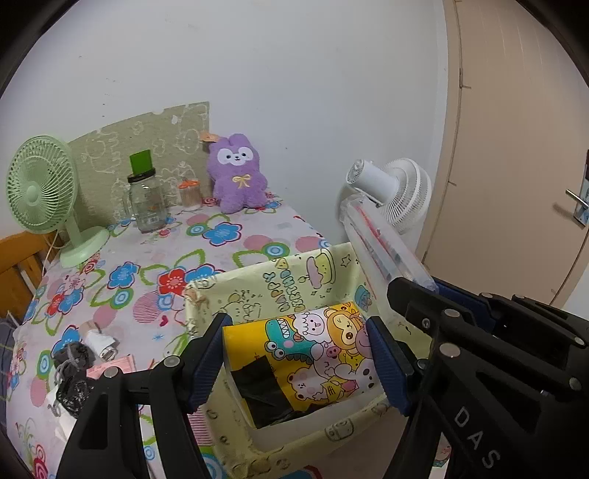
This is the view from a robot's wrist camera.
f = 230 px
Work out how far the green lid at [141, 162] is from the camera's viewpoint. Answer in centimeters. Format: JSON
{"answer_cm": 37.3}
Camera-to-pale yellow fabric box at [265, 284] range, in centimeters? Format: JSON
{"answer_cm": 20.8}
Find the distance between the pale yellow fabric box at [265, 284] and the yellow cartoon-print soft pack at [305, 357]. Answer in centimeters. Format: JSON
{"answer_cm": 11.7}
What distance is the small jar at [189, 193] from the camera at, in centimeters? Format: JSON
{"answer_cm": 50.9}
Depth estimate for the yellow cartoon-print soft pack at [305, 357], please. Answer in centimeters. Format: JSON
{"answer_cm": 9.7}
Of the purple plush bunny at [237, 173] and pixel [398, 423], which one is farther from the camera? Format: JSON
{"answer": "purple plush bunny at [237, 173]"}
